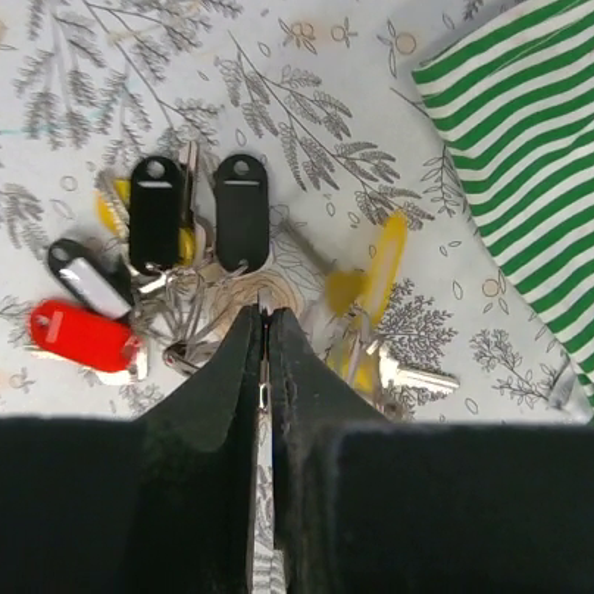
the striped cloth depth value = 21 centimeters
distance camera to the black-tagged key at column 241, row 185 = 23 centimeters
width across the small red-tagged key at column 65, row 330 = 2 centimeters
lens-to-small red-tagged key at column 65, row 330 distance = 24 centimeters
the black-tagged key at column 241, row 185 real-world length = 5 centimeters
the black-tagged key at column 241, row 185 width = 2 centimeters
